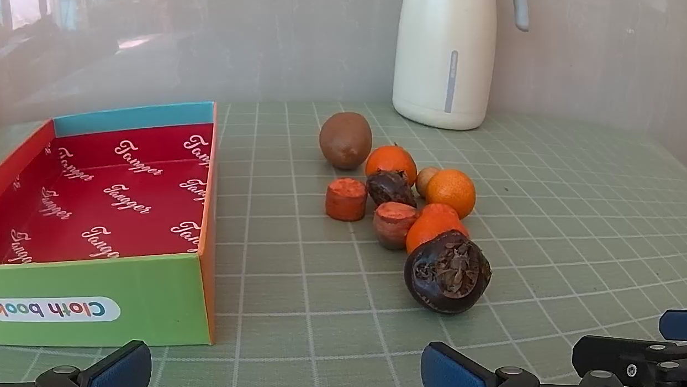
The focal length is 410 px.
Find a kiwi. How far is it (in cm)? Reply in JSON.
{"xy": [344, 139], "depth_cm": 33.8}
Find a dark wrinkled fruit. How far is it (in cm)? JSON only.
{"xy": [448, 271], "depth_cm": 19.9}
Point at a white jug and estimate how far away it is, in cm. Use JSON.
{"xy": [445, 51], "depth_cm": 40.7}
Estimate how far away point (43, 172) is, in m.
0.314
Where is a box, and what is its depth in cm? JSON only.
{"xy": [86, 239], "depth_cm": 26.5}
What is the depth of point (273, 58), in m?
0.529
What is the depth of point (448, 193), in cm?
27.3
